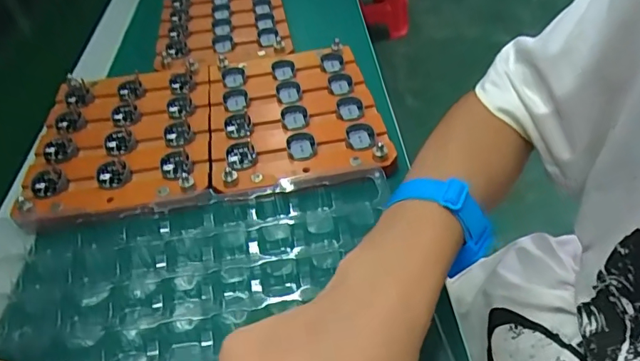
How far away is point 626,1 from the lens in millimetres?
236

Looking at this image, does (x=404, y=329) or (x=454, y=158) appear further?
(x=454, y=158)

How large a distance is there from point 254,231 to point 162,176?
10.4cm

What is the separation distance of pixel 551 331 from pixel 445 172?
185mm

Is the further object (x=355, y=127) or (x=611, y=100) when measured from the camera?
(x=355, y=127)

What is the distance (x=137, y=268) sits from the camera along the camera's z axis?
32.7 cm

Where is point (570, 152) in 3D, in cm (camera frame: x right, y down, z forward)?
(15.8, -1.8, 29.8)

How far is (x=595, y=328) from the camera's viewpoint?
0.317 meters

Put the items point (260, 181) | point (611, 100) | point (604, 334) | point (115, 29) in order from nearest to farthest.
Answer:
point (611, 100) < point (604, 334) < point (260, 181) < point (115, 29)

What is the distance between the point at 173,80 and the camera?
460 millimetres

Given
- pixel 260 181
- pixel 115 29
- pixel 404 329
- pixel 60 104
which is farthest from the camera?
pixel 115 29

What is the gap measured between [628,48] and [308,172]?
0.725 ft

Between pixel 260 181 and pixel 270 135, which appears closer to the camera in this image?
pixel 260 181

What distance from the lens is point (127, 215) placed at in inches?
13.45

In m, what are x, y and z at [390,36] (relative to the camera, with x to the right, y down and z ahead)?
(0.313, -0.640, 2.111)

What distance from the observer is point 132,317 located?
1.010 ft

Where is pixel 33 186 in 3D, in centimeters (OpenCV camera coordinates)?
(-22.4, 0.5, 36.9)

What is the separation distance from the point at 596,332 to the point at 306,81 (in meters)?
0.315

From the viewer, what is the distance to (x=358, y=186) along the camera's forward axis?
0.362 m

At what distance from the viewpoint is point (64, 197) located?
1.193 ft

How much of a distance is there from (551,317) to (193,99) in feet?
1.221

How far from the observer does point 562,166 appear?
0.312m
